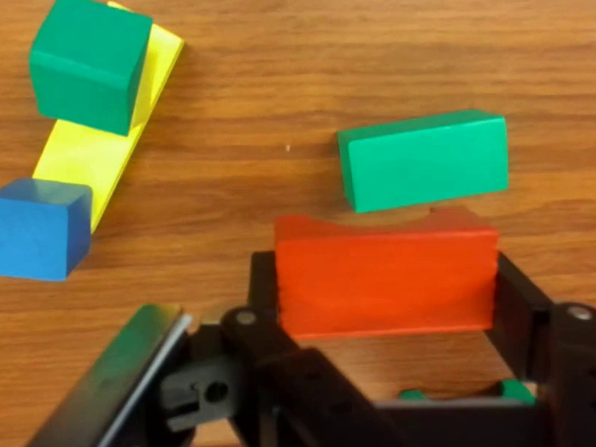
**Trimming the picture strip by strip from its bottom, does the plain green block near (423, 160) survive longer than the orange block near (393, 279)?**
Yes

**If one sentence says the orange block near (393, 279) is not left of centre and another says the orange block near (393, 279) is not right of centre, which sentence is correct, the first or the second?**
The first

